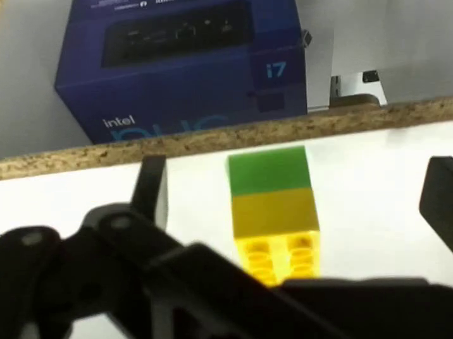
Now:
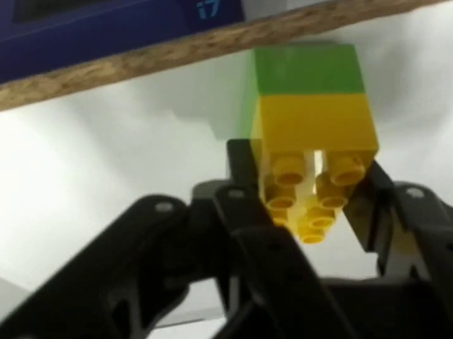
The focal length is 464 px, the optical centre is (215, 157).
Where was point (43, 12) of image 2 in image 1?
[128, 60]
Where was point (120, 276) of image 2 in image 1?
on the gripper
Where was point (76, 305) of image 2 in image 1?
on the gripper
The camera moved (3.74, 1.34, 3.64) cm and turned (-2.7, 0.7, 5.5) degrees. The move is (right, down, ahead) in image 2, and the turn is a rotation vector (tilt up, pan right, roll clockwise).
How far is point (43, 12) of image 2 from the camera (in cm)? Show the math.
In image 1: (128, 60)
Lens distortion: small
Without the rotation = (128, 60) rotated by (2.7, -0.7, -5.5) degrees = (111, 46)
Parallax in x = 111 - 43 = 68 px
Pixels from centre = 111 - 215 = -104 px
Depth = (focal length × move right - pixels from centre × move ahead) / parallax = (464 × 3.74 - (-104) × 3.64) / 68 = (1735.36 - (-378.56)) / 68 = 2113.92 / 68 = 31.1 cm
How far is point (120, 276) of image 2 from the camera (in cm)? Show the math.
In image 1: it moves with the camera, so can't triangulate
Estimated depth ≈ 9.6 cm
